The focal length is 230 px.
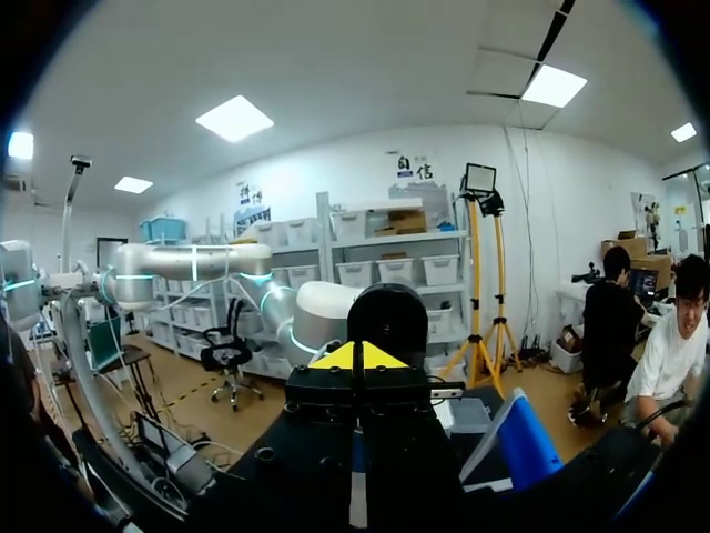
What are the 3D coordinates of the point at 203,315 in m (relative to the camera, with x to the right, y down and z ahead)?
(-1.826, 0.663, 2.249)

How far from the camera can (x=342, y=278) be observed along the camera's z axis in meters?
1.889

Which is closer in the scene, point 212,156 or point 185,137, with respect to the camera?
point 185,137

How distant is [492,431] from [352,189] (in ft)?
7.857

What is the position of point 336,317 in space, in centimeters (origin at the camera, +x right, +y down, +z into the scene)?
(-3.4, 8.6, 34.4)

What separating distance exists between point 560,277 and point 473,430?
2.511m

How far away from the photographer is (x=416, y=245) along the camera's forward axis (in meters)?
2.196

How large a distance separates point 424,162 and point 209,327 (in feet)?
9.908

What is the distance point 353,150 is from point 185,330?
3.300 meters

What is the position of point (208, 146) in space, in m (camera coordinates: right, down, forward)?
(-1.769, -1.323, 2.083)

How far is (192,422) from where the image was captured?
1.190 m

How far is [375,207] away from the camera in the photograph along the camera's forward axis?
1.881 metres

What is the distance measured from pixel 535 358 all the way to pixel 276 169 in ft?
12.027

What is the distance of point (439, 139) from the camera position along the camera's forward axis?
220.1cm

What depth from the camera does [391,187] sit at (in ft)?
7.589

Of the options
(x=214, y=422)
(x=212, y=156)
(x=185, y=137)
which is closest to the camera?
(x=214, y=422)

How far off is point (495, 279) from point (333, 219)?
1664mm

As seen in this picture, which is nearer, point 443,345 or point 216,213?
point 443,345

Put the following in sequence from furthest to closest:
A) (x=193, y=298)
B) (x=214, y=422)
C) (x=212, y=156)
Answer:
1. (x=193, y=298)
2. (x=212, y=156)
3. (x=214, y=422)

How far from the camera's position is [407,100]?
1784mm

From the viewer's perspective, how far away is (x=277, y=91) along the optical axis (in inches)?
59.07

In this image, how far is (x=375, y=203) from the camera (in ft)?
6.181

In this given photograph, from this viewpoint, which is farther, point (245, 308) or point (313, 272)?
point (245, 308)
